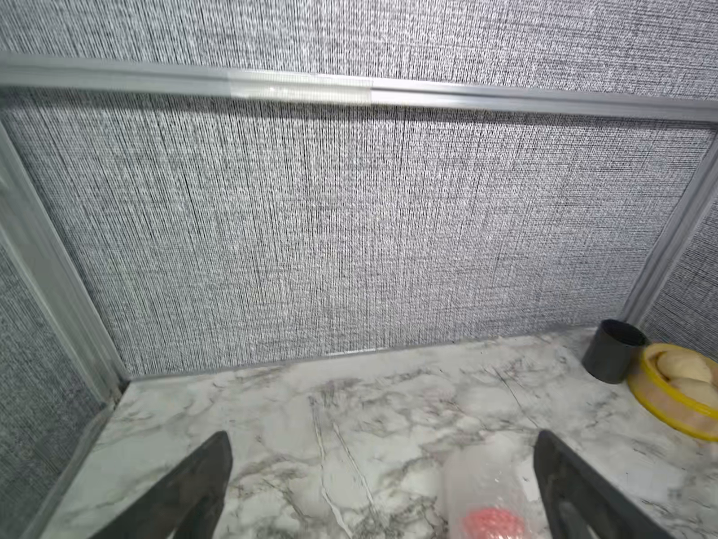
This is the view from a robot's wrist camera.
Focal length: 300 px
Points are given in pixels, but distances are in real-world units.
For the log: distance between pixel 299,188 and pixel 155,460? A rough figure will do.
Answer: About 18 in
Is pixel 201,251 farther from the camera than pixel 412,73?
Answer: Yep
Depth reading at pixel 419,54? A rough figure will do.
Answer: About 17 in
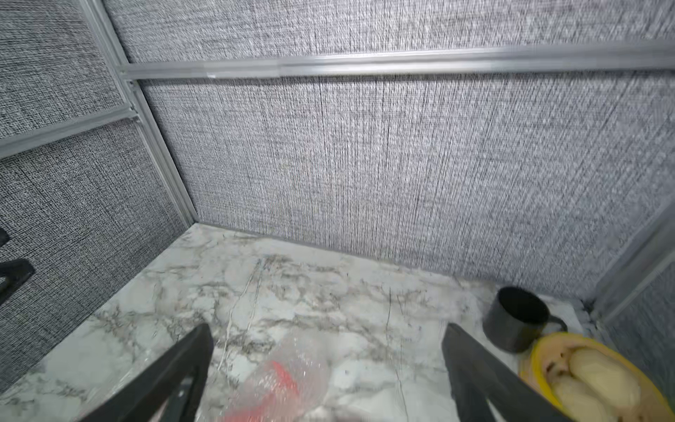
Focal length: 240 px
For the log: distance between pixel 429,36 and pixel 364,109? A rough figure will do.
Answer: About 6 in
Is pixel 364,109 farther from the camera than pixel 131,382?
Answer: Yep
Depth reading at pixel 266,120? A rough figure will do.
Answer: About 23 in
